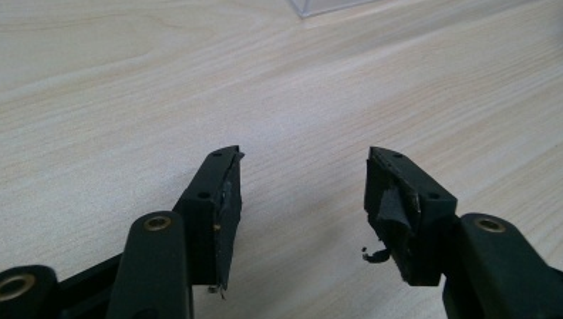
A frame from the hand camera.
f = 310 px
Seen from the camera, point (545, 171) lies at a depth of 15 centimeters.
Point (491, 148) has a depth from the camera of 15 centimeters.
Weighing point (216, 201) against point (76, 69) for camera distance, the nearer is point (216, 201).
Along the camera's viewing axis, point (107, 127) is 13 centimeters out.
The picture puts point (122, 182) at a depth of 12 centimeters.
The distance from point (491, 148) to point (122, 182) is 17 centimeters.
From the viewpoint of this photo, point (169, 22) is 16 centimeters away.
